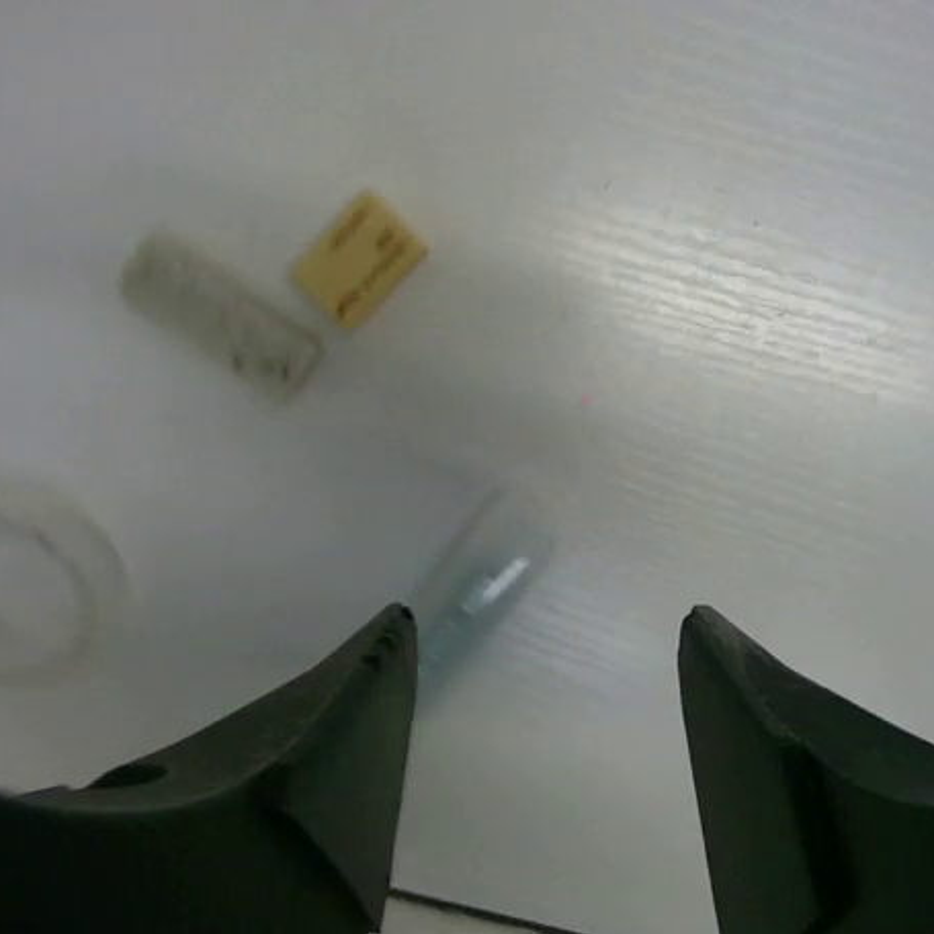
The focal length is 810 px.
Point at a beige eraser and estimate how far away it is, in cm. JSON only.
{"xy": [369, 250], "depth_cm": 21.6}
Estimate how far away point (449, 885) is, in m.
0.268
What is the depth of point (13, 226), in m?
0.221
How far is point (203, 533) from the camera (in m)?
0.241
